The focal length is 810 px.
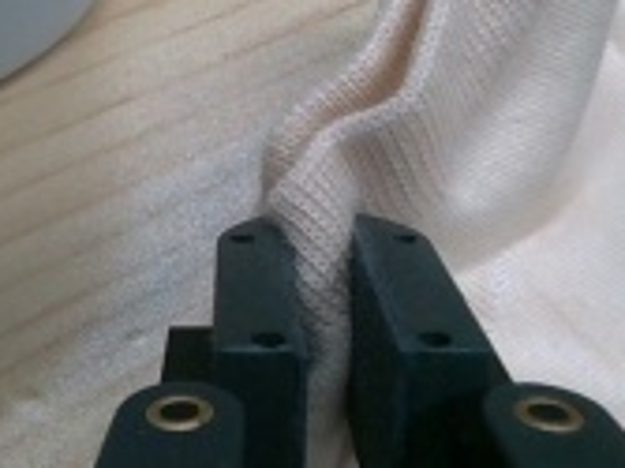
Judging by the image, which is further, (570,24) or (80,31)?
(80,31)

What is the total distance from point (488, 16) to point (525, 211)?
27 mm

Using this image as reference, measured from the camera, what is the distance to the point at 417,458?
73 mm

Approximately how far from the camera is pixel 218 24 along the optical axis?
13.7 cm

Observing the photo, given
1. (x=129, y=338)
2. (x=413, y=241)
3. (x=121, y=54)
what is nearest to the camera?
(x=413, y=241)

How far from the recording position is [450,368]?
0.072m

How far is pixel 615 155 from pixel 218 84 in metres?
0.061

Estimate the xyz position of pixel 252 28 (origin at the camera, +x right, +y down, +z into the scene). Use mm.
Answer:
(-10, -35, 139)

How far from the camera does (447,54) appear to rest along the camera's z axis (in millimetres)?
88

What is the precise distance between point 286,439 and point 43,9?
0.074 m

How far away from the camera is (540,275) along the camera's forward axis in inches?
4.25

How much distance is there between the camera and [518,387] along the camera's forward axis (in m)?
0.071

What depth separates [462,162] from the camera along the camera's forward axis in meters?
0.097

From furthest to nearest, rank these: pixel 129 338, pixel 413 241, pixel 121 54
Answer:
1. pixel 121 54
2. pixel 129 338
3. pixel 413 241

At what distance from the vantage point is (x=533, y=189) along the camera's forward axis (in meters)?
0.104

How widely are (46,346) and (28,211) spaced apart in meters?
0.021

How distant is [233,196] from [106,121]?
0.023 metres

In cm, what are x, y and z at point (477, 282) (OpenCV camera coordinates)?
(2.1, 0.6, 10.5)

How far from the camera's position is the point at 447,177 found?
0.096 m

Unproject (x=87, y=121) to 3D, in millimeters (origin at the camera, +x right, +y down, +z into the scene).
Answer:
(-35, -17, 122)

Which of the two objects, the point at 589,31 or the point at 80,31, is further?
the point at 80,31

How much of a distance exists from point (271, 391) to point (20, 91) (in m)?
0.075

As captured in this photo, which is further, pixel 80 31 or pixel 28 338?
pixel 80 31
